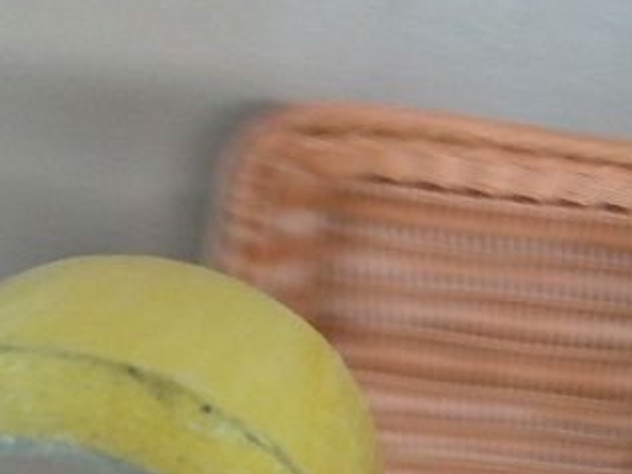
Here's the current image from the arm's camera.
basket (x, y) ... column 586, row 356
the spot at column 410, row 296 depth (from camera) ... 333mm
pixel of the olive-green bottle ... No olive-green bottle visible
